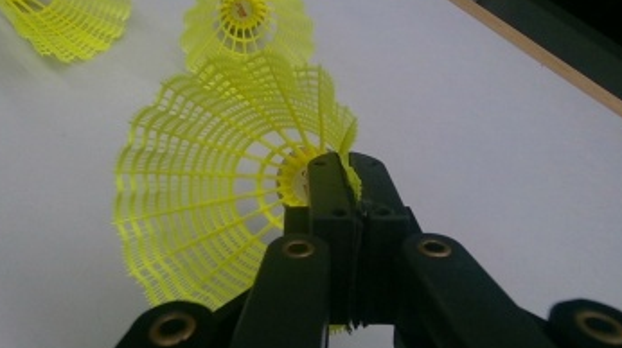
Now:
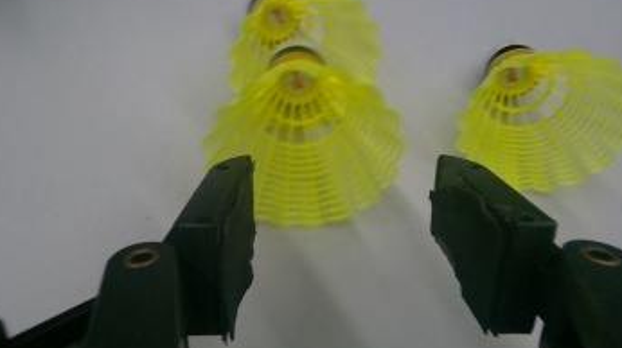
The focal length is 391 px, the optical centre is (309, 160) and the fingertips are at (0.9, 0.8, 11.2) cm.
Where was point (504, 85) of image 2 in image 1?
[236, 19]
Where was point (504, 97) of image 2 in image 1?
[237, 30]
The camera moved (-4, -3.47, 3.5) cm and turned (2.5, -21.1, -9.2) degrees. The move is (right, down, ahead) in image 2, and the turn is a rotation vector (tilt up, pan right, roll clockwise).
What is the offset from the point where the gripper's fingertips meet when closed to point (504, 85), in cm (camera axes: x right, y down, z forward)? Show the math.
Match in image 1: (236, 19)
Lens distortion: small
With the camera's turn undone = (236, 19) rotated by (-2.5, 21.1, 9.2) degrees = (403, 39)
Disparity in x = 403 - 504 = -101 px
Pixels from centre = 403 - 309 = 94 px
Depth = (focal length · move right - pixels from centre · move ahead) / disparity = (391 · (-4) - 94 · 3.5) / (-101) = (-1564 - 329) / (-101) = -1893 / (-101) = 18.7 cm
Right of the camera = (x - centre x) · depth / focal length = (504 - 309) · 18.7 / 391 = 9.3 cm
Down from the camera = (y - centre y) · depth / focal length = (85 - 160) · 18.7 / 391 = -3.6 cm
Offset = (right, down, depth) - fingertips = (9.3, -3.6, 18.7) - (0.9, 0.8, 11.2) = (8.4, -4.4, 7.5) cm
If I closed now, would that point be between the fingertips? no
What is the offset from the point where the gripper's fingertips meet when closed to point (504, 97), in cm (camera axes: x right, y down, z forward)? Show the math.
Match in image 1: (237, 30)
Lens distortion: small
With the camera's turn undone = (237, 30) rotated by (-2.5, 21.1, 9.2) degrees = (403, 49)
Disparity in x = 403 - 504 = -101 px
Pixels from centre = 403 - 309 = 94 px
Depth = (focal length · move right - pixels from centre · move ahead) / disparity = (391 · (-4) - 94 · 3.5) / (-101) = (-1564 - 329) / (-101) = -1893 / (-101) = 18.7 cm
Right of the camera = (x - centre x) · depth / focal length = (504 - 309) · 18.7 / 391 = 9.3 cm
Down from the camera = (y - centre y) · depth / focal length = (97 - 160) · 18.7 / 391 = -3.0 cm
Offset = (right, down, depth) - fingertips = (9.3, -3.0, 18.7) - (0.9, 0.8, 11.2) = (8.4, -3.8, 7.5) cm
If I closed now, would that point be between the fingertips? no
